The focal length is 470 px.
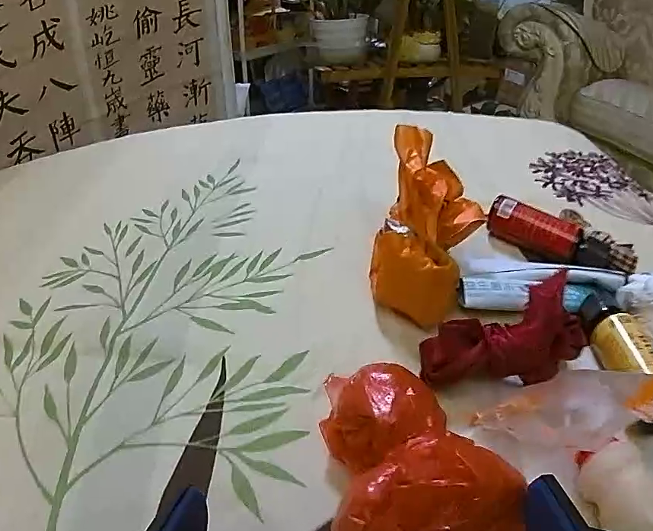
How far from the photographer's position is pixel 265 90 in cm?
139.6

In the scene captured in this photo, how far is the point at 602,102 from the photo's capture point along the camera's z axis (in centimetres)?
129.2

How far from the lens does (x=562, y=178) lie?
326mm

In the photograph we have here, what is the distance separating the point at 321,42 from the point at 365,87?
0.22 meters

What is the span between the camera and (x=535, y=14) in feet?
4.47

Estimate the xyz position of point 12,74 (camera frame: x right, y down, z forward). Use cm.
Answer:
(-58.4, -39.4, 68.1)

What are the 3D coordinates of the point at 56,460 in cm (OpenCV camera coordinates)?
(-11.0, 7.0, 15.2)

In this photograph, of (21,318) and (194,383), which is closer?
(194,383)

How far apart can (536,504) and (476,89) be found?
293.8 centimetres

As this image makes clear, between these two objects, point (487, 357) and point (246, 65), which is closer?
point (487, 357)

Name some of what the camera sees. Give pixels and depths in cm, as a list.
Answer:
- orange bag (419, 235): 20.0 cm
- gold bottle (625, 342): 16.2 cm
- dark red wrapper (503, 342): 16.0 cm
- small white bottle (625, 487): 11.1 cm
- crumpled red plastic bag (419, 494): 10.5 cm
- floral tablecloth (54, 311): 22.6 cm

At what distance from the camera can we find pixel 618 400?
0.11m

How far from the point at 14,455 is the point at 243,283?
0.14 meters

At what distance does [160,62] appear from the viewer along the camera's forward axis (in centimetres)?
91.1

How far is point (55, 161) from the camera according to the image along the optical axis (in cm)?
42.9

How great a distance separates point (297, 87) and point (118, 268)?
52.73 inches

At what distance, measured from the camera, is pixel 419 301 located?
19.3 centimetres

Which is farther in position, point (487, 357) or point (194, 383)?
point (194, 383)
